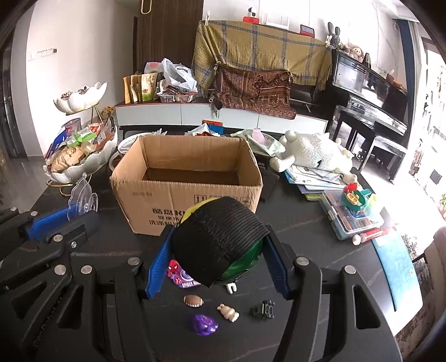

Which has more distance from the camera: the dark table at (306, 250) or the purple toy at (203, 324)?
the dark table
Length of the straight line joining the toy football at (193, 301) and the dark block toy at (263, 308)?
approx. 10.9 cm
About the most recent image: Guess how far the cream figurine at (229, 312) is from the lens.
approx. 20.4 cm
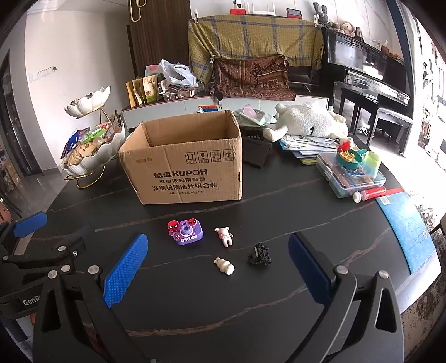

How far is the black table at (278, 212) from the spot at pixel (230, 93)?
approx. 125.1 cm
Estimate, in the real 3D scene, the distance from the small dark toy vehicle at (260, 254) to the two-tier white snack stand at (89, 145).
approx. 55.9 cm
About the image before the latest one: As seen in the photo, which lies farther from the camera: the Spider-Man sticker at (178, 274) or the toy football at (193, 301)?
the Spider-Man sticker
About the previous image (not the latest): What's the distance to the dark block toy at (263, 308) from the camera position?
approx. 19.9 cm
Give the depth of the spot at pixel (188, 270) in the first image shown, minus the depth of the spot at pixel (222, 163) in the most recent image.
-20.8 cm
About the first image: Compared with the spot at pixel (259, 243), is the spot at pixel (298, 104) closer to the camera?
no
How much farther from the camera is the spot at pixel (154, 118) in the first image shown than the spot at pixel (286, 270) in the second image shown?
112.9 cm
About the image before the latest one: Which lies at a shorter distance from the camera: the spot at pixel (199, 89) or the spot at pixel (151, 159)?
the spot at pixel (151, 159)
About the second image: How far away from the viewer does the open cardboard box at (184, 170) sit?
approx. 31.1 cm
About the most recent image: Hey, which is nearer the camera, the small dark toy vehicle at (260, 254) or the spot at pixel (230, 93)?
the small dark toy vehicle at (260, 254)
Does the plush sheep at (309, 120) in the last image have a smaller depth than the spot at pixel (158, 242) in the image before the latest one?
no
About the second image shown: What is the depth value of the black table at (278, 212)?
approx. 33.5 cm
